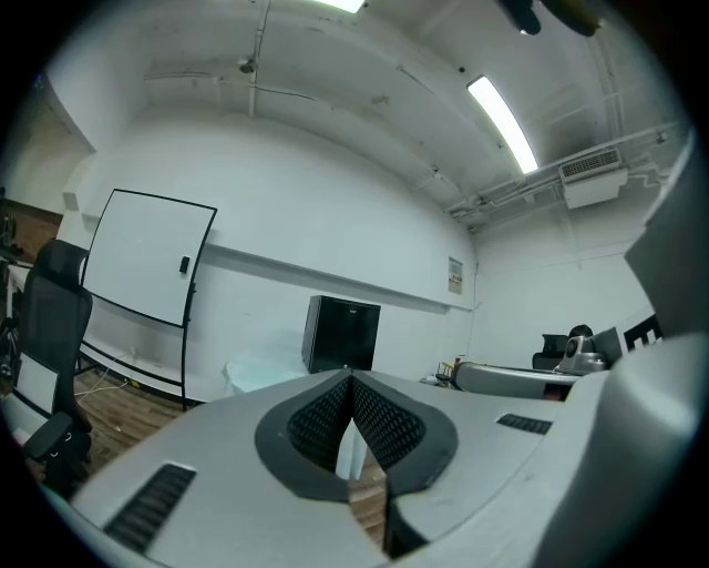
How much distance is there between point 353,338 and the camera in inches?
39.46

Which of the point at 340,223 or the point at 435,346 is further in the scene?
the point at 435,346

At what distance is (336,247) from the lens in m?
1.542

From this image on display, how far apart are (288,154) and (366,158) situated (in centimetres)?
97.0

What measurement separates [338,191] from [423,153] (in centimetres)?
120.1

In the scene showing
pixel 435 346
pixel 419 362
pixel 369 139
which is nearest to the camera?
pixel 369 139

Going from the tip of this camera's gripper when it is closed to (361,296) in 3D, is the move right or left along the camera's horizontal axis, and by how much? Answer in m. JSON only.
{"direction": "right", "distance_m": 0.062}

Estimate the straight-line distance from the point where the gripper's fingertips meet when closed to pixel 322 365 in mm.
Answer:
924

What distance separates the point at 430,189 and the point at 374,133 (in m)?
1.152

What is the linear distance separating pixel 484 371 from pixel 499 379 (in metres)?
0.014

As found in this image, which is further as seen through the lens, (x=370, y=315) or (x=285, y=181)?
(x=285, y=181)

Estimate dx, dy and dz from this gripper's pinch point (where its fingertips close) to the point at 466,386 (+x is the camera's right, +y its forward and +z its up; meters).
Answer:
(0.079, -0.006, -0.026)

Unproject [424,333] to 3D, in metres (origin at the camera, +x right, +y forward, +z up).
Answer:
(0.955, 2.148, -0.678)

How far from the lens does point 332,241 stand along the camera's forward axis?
1.537 meters

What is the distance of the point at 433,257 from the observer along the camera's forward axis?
2.181 metres

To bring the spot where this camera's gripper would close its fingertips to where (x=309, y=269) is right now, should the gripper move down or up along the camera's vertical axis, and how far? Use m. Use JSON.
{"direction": "up", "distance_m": 0.184}

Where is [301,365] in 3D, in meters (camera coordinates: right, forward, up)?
(-0.353, 1.018, -0.541)

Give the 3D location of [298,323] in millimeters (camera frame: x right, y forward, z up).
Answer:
(-517, 1465, -361)

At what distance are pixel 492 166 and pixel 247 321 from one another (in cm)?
337.9

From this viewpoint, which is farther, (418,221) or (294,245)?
(418,221)

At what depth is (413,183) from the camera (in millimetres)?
2122

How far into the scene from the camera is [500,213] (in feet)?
7.445

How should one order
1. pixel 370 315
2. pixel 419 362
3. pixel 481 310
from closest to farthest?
pixel 370 315 < pixel 419 362 < pixel 481 310

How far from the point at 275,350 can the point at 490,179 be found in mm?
3429

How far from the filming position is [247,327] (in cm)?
126.6

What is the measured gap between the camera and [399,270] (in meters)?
1.866

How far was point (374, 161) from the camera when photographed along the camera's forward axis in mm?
1877
